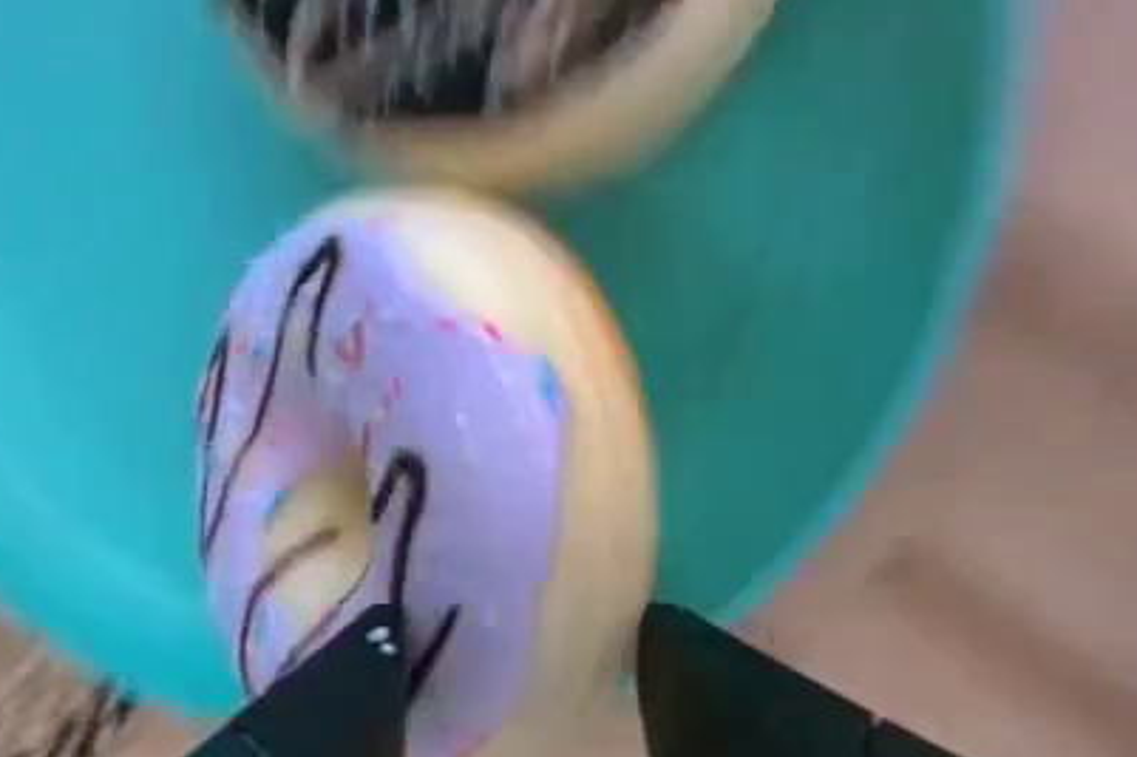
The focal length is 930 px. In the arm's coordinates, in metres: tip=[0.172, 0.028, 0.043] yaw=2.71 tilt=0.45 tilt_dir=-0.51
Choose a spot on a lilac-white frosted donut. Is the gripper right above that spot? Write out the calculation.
Lilac-white frosted donut: pixel (398, 517)
Going straight down, the gripper lands at: (537, 652)
Offset right in the picture ≈ -0.011 m
Offset up in the picture ≈ 0.020 m
Picture right, in the arm's axes = (cos(yaw), sin(yaw)) = (cos(2.71), sin(2.71)) = (-0.908, 0.418)
Picture up, in the arm's axes = (-sin(yaw), cos(yaw)) = (-0.418, -0.908)
Move = offset right · picture right + offset up · picture up = -0.011 · (-0.908, 0.418) + 0.020 · (-0.418, -0.908) = (0.002, -0.023) m
New position = tip + move = (0.172, 0.028) + (0.002, -0.023) = (0.174, 0.005) m
Distance to move = √(0.002² + (-0.023)²) = 0.023 m
Lined up (within 0.02 m)? 0.023 ≥ 0.02, so no
